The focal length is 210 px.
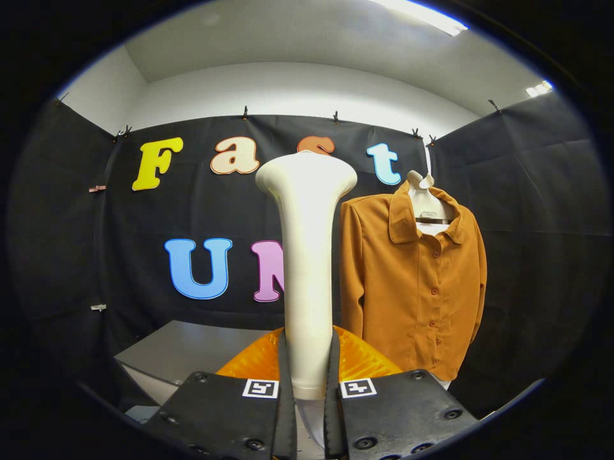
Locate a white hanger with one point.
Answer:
(425, 199)

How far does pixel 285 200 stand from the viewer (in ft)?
0.441

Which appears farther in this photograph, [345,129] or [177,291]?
[345,129]

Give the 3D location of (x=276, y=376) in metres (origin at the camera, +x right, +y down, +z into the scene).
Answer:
(-0.014, 0.075, 0.071)

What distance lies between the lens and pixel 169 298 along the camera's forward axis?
781 mm

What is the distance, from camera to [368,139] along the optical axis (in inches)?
42.62

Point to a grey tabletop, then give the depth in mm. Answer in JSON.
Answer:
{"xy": [184, 352], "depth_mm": 347}

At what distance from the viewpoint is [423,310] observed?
39.2cm

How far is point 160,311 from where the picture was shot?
0.759 meters

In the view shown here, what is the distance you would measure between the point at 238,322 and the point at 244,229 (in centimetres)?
48.8

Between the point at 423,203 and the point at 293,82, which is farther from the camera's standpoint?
the point at 293,82

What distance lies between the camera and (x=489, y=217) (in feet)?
2.341

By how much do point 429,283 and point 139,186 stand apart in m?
1.281

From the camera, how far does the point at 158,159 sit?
33.07 inches

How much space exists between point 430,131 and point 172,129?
5.673 ft

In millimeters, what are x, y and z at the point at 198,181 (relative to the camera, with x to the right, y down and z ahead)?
(-511, -269, 874)

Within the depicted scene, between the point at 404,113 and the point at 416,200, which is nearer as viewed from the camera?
the point at 416,200

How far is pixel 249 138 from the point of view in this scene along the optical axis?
3.099 feet

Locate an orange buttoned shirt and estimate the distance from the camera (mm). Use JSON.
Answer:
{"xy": [414, 287], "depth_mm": 403}

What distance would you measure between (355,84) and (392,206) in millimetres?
1423

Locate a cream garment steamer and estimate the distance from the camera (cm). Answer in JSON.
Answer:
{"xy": [306, 255], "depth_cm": 12.0}
